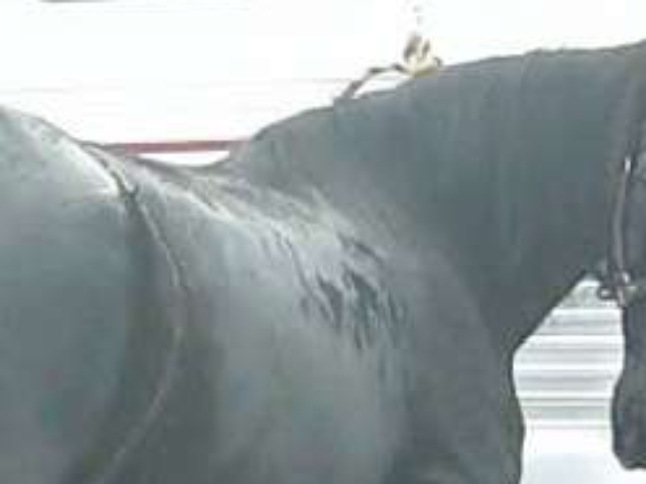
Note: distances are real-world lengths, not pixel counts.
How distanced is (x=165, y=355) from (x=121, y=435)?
123 mm

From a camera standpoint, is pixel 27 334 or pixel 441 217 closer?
pixel 27 334

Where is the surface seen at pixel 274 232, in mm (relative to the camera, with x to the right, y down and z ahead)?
(-74, -14, 2820)

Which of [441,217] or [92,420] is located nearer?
[92,420]

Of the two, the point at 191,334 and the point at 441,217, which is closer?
the point at 191,334

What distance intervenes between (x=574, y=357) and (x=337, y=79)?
873 millimetres

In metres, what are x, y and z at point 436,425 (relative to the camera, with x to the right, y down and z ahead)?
(0.18, 0.30, 2.97)

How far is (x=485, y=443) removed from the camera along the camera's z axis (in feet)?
9.97

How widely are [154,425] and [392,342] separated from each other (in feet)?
2.00

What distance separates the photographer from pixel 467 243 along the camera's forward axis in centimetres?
325

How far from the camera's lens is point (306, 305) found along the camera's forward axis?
274 cm

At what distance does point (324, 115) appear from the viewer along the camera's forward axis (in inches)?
130

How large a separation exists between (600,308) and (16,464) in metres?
2.35

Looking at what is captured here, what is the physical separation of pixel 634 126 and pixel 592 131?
0.11 metres

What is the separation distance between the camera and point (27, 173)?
2433 millimetres

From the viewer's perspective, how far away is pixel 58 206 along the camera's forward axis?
7.93 feet

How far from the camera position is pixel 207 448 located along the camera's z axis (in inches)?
99.0

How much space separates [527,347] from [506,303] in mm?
1115

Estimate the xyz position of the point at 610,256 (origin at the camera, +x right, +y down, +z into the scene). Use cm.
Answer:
(50, 3, 319)

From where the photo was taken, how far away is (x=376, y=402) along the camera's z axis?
2850 mm

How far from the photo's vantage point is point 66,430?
2.35m
